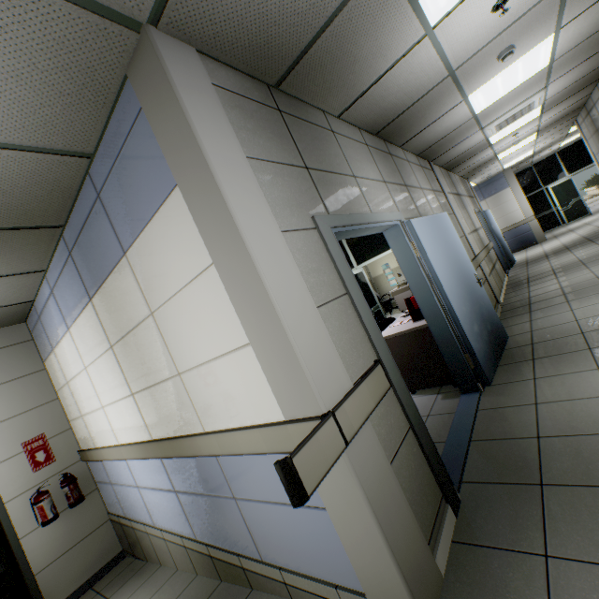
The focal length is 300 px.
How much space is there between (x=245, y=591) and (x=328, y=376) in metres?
2.18

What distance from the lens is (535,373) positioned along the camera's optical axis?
3146 mm

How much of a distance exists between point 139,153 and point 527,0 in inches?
141

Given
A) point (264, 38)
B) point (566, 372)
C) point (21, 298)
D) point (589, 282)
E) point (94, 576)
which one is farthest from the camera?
point (589, 282)

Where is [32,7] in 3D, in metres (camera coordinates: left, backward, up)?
(1.13, -1.27, 1.24)

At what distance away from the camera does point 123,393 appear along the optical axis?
302 centimetres

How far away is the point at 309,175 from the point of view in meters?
2.24

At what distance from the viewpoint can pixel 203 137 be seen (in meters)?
1.52

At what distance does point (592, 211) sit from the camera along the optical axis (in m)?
14.2

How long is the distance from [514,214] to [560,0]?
11497 millimetres

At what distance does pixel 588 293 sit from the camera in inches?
183

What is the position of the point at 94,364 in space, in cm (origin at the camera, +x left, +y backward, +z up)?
(228, -332, -72)

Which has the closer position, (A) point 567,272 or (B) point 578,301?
(B) point 578,301

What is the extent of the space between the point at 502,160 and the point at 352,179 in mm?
9871

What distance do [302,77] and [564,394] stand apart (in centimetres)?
346

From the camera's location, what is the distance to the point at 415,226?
11.1 feet

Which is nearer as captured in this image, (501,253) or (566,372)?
(566,372)

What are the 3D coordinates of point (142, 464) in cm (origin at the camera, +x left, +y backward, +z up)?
(167, -319, -176)

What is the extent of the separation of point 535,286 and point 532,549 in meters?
6.25

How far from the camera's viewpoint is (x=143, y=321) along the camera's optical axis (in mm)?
2377

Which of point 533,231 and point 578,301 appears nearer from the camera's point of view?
point 578,301

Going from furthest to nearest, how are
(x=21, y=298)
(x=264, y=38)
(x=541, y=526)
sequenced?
(x=21, y=298)
(x=264, y=38)
(x=541, y=526)

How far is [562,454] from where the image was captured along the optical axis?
6.72 feet
